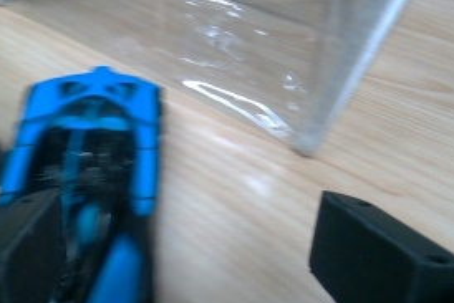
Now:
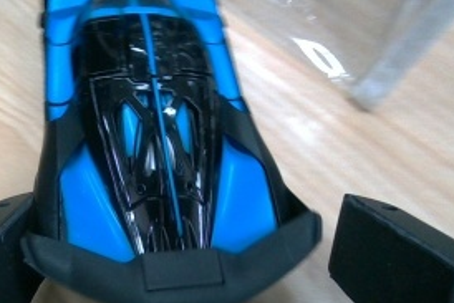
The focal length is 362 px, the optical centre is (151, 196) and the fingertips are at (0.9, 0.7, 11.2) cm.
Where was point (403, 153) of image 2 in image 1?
[344, 187]
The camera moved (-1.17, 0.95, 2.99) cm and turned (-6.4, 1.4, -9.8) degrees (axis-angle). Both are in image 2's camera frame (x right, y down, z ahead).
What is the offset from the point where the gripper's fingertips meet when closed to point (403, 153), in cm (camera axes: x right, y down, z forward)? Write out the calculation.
Match in image 1: (344, 187)
Lens distortion: small
Corrected for the turn = (344, 187) rotated by (6.4, -1.4, 9.8) degrees = (336, 179)
Disparity in x = 336 − 403 = -67 px
Pixels from centre = 336 − 151 = 185 px
Depth = (focal length × move right − pixels from centre × move ahead) ÷ disparity = (362 × (-1.17) − 185 × 2.99) ÷ (-67) = (-423.54 − 553.15) ÷ (-67) = -976.69 ÷ (-67) = 14.6 cm
Right of the camera ≈ 10.3 cm
Down from the camera ≈ -1.8 cm
Offset = (right, down, depth) − fingertips = (10.3, -1.8, 14.6) − (0.9, 0.7, 11.2) = (9.4, -2.5, 3.4) cm
Between the fingers? no
